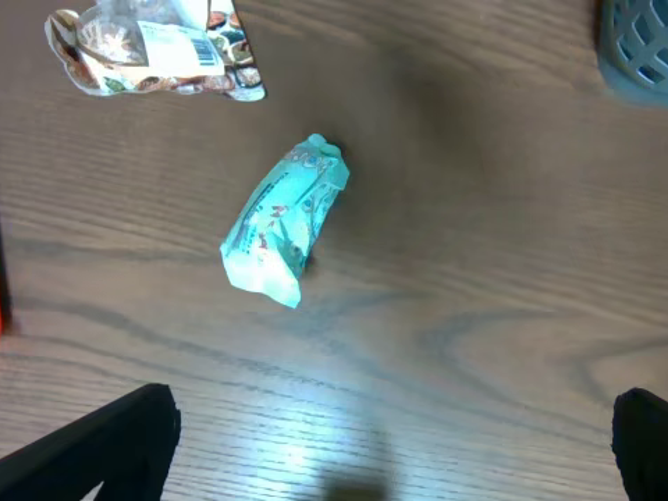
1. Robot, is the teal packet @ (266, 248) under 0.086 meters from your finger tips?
no
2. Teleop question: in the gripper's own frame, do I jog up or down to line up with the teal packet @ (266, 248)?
down
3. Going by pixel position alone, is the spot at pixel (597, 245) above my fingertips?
yes
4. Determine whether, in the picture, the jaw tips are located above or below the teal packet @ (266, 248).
below
